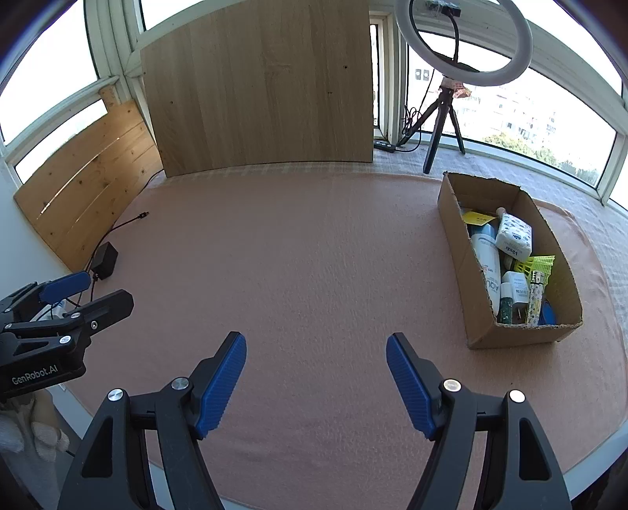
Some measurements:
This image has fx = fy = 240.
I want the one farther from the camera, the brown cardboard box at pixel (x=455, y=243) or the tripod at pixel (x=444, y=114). The tripod is further away.
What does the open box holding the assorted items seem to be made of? It seems to be made of brown cardboard.
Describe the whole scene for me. A table covered with a pinkish cloth stands in front of curved windows, with black and blue gripper jaws in the foreground and part of another robot arm at the left. An open box packed with bottles and packets sits on the right side of the table. Behind it are a ring light on a stand and wooden boards leaning against the windows.
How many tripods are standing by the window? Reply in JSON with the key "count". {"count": 1}
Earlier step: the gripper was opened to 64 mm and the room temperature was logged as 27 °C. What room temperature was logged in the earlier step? 27 °C
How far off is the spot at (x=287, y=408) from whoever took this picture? It's about 21.2cm away.
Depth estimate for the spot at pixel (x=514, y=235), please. Looks like 23.4cm.
